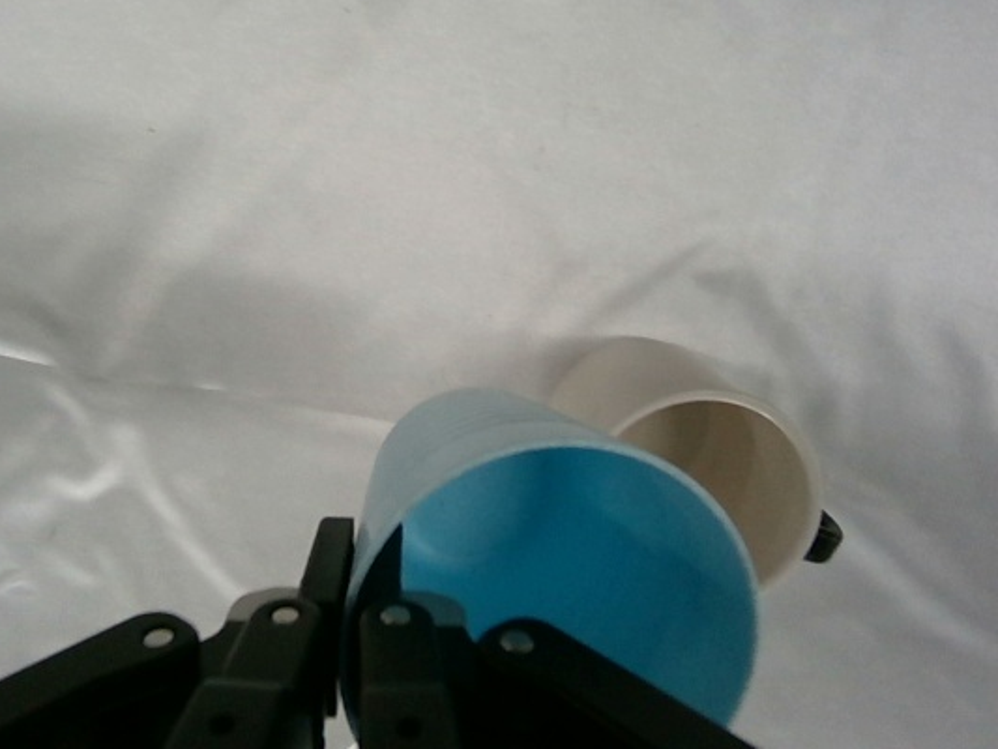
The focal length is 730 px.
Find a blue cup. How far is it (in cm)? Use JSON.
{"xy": [549, 570], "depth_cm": 20.0}
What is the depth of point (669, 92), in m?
0.318
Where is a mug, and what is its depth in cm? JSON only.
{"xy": [718, 450], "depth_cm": 32.7}
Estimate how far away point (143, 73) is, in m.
0.321
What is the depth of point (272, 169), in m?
0.329
